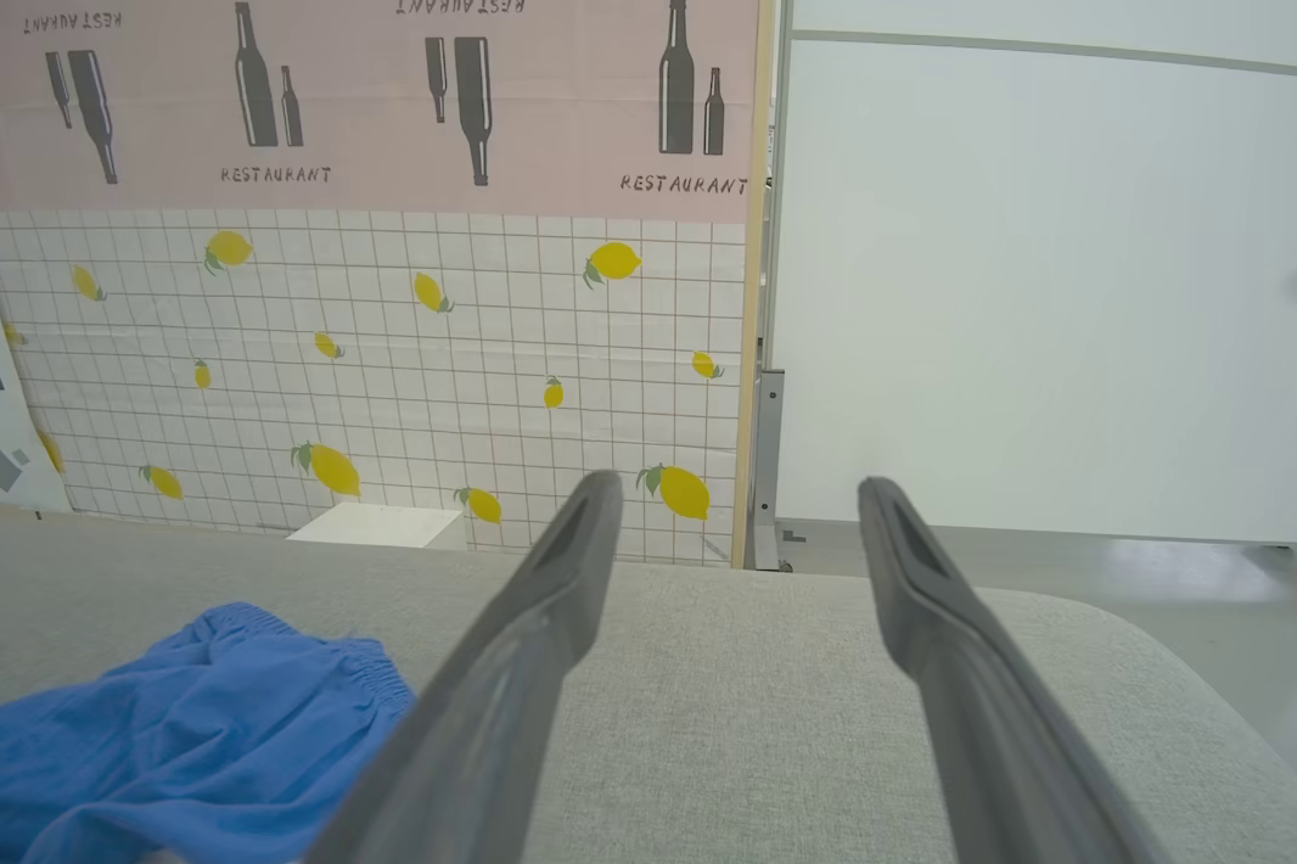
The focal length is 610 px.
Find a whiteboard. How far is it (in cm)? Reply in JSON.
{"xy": [1122, 251], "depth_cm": 94.1}
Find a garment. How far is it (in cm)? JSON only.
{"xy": [191, 756], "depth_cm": 19.6}
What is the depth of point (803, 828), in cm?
25.6
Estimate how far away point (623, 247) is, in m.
0.845
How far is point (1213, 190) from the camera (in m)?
0.904
